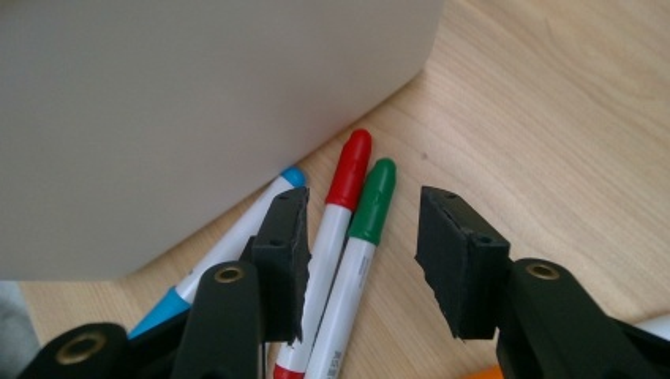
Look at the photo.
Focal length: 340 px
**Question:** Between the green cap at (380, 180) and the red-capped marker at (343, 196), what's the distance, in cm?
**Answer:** ~2.1 centimeters

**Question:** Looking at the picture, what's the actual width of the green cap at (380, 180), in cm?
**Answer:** About 1.5 centimeters across.

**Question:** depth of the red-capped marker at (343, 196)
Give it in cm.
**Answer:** It's about 18.0 centimeters away.

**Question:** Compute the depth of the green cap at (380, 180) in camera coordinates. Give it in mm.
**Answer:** Estimated at 180 millimeters.

